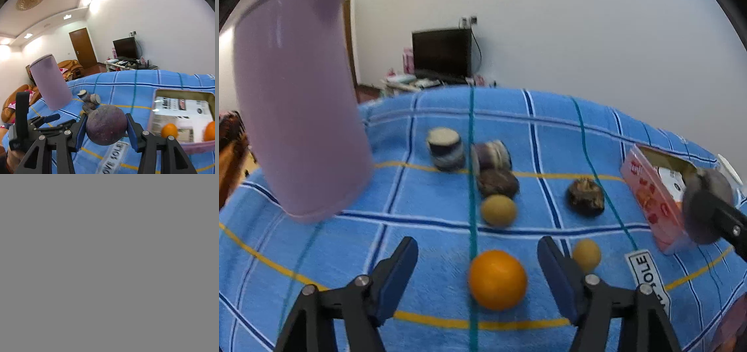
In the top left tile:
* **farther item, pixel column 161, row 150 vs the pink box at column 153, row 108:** the pink box at column 153, row 108
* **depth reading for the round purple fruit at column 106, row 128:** 8.5cm
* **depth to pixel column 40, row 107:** 37.0cm
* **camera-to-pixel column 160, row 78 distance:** 25.1cm
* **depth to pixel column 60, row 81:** 34.3cm
